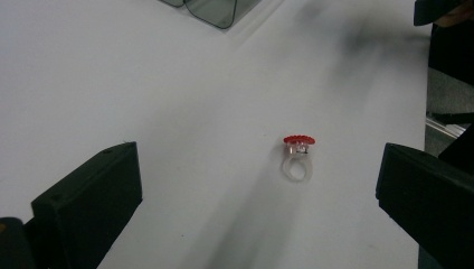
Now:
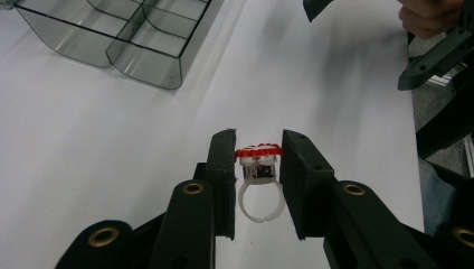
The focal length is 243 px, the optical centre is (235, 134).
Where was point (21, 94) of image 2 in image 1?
[118, 11]
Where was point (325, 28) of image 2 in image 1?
[356, 20]
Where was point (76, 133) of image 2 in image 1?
[148, 39]
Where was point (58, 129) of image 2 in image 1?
[136, 34]
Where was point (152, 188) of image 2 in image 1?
[193, 83]
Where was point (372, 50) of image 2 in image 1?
[395, 43]
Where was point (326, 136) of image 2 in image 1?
[341, 87]
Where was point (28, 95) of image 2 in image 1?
[122, 12]
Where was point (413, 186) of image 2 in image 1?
[413, 139]
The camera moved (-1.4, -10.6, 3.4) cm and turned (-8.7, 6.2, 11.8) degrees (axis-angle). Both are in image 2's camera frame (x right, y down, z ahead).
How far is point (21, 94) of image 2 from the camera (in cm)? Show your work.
In image 1: (118, 11)
Lens distortion: small
Corrected for the turn = (118, 11) rotated by (8.7, -6.2, -11.8) degrees = (40, -15)
Shift in y = -15 - 94 = -109 px
Pixels from centre = -15 - 134 = -149 px
Depth = (focal length · move down - pixels from centre · move ahead) / shift = (243 · (-10.6) - (-149) · 3.4) / (-109) = (-2575.8 - (-506.6)) / (-109) = -2069.2 / (-109) = 19.0 cm
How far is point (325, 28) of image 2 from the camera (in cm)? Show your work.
In image 1: (356, 20)
Lens distortion: small
Corrected for the turn = (356, 20) rotated by (8.7, -6.2, -11.8) degrees = (304, -44)
Shift in y = -44 - 28 = -72 px
Pixels from centre = -44 - 134 = -178 px
Depth = (focal length · move down - pixels from centre · move ahead) / shift = (243 · (-10.6) - (-178) · 3.4) / (-72) = (-2575.8 - (-605.2)) / (-72) = -1970.6 / (-72) = 27.4 cm
